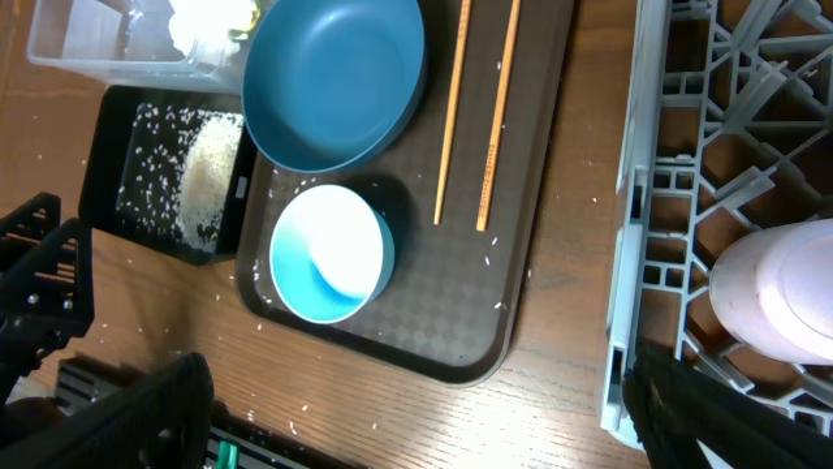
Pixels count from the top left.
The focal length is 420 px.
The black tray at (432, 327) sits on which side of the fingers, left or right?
right
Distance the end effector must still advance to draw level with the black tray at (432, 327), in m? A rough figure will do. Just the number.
0.23
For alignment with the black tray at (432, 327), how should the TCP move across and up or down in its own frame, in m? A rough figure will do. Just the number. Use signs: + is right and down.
[0.02, 0.16]
